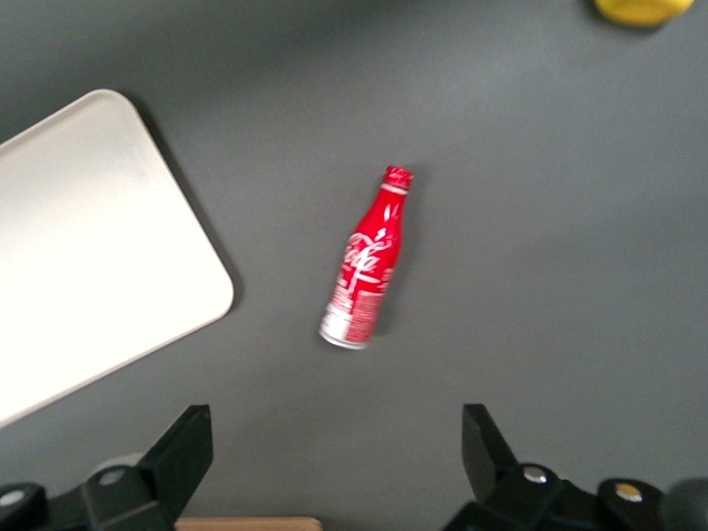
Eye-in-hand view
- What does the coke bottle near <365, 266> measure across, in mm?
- roughly 50 mm
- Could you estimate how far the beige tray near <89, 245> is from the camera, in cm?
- roughly 47 cm
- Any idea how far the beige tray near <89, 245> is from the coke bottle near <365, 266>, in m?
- roughly 0.31 m
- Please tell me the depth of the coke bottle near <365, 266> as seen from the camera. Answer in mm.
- roughly 408 mm
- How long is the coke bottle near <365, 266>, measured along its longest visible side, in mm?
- roughly 186 mm
